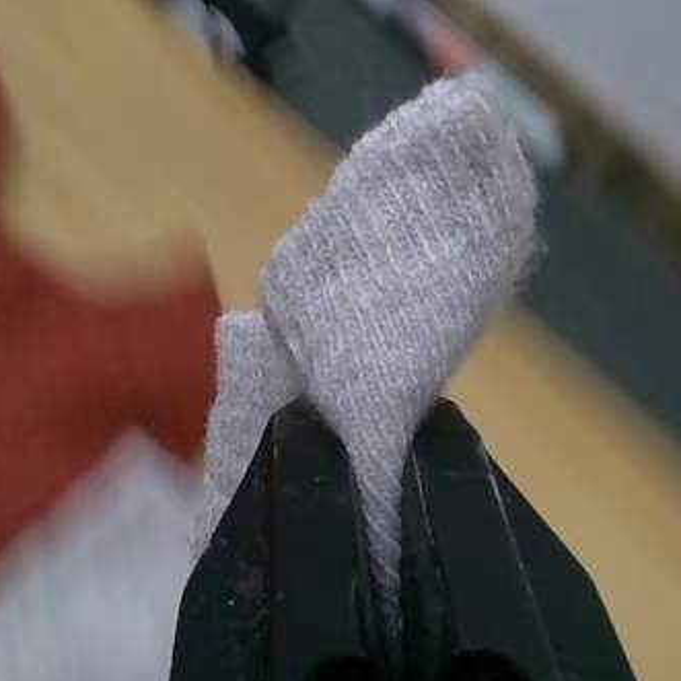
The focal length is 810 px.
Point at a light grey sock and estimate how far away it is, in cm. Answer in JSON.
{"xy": [398, 264], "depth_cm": 7.7}
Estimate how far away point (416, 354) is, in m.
0.077
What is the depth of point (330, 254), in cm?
8.0
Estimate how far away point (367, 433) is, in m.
0.075
